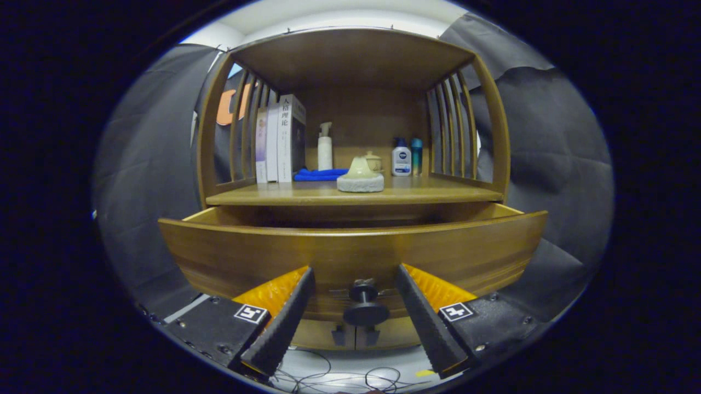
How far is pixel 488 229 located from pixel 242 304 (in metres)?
0.221

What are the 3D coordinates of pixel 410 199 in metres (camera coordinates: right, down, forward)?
(0.073, 0.000, 0.226)

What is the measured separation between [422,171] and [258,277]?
0.576 meters

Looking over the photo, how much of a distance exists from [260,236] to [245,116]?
14.61 inches

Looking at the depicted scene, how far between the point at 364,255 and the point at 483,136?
1024 millimetres

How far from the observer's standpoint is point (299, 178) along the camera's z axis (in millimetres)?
417

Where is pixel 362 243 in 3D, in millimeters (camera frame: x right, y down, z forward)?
(6, 42, 143)

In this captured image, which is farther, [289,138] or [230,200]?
[289,138]

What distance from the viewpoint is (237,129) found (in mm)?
294

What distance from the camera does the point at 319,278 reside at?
14.9 cm

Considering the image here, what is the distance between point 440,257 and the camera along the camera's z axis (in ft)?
0.488

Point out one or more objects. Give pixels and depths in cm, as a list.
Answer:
- blue cloth (319, 174): 42.4 cm
- pale round ornament (375, 163): 48.4 cm
- countertop stand books (282, 139): 38.4 cm
- white spray bottle (325, 146): 50.2 cm

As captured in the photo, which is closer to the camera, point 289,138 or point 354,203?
point 354,203

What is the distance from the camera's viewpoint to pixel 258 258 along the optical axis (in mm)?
143

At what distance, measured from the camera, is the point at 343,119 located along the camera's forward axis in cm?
52.4

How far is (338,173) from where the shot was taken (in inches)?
17.00

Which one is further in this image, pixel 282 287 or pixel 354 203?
pixel 354 203

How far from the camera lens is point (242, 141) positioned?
33.5 cm
